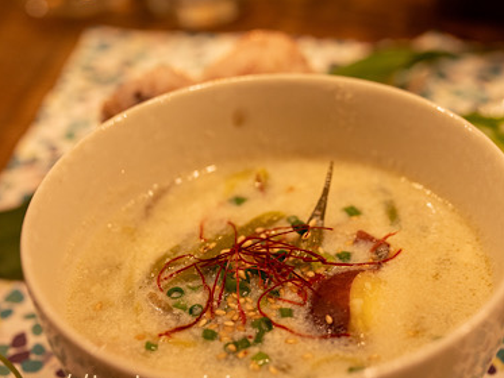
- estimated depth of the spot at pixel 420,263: 0.316m
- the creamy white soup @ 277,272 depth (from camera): 0.311m
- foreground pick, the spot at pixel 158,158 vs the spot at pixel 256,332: the spot at pixel 256,332
